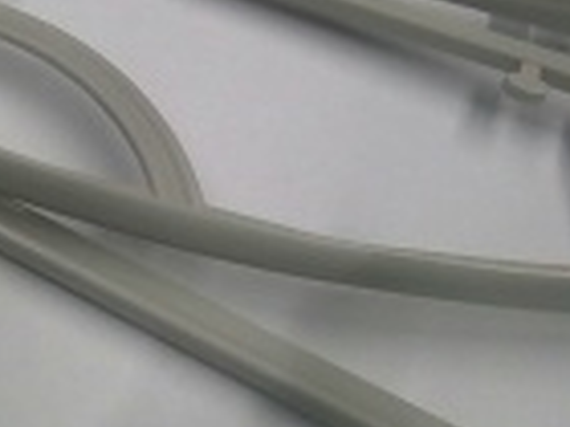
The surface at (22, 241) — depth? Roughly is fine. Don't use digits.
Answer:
Seventeen centimetres
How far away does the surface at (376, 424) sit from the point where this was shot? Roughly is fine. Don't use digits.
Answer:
Seventeen centimetres
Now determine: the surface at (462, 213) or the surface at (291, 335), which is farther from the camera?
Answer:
The surface at (462, 213)
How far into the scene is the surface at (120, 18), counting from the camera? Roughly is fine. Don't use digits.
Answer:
Twenty-two centimetres
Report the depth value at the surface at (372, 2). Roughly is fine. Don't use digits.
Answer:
Twenty-four centimetres
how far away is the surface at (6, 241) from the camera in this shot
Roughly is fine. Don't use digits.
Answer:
Seventeen centimetres
